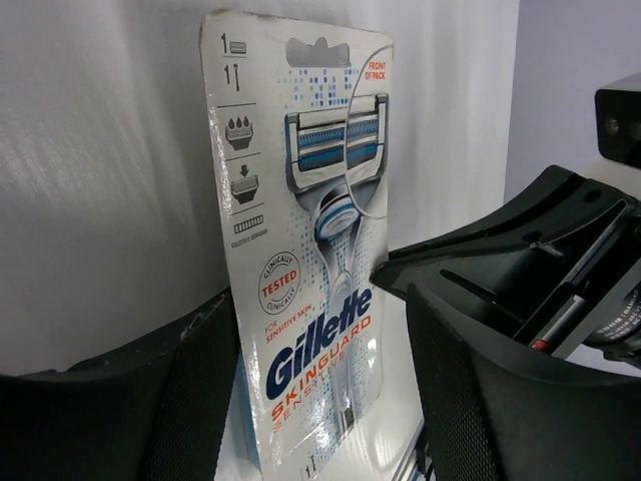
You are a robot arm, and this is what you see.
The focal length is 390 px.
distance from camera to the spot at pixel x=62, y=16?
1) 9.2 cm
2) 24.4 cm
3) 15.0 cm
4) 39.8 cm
1
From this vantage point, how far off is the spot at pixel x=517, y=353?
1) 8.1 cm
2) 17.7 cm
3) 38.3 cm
1
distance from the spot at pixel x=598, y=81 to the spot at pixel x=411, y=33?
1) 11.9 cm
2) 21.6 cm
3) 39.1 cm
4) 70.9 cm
3
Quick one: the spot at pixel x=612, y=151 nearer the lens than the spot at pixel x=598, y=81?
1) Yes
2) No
1
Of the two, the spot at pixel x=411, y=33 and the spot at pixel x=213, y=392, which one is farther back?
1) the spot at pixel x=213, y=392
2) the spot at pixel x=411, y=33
2
